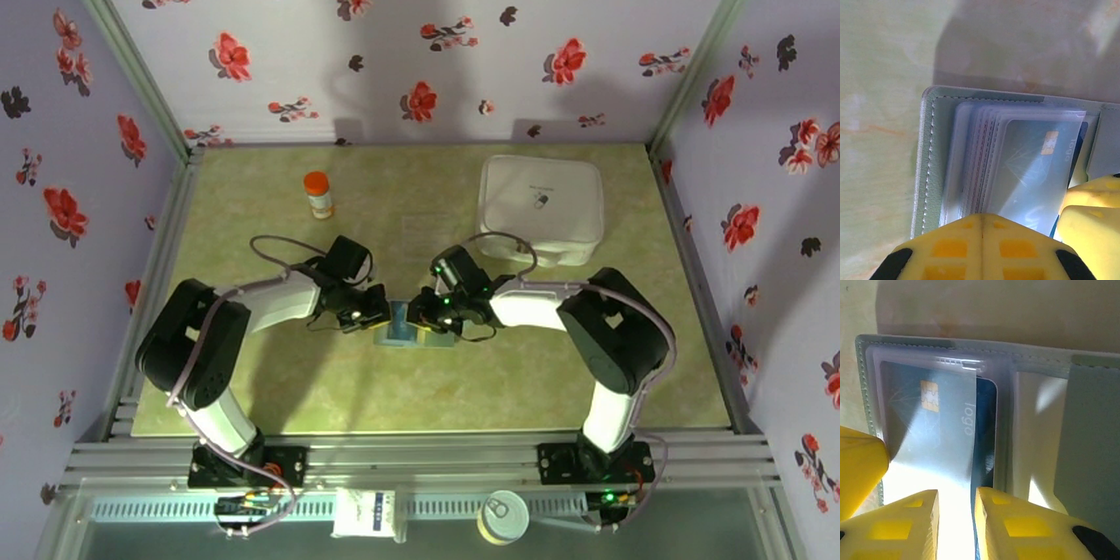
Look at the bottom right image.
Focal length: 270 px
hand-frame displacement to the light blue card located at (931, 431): left: 1.0 cm / up: 1.8 cm / forward: 1.7 cm
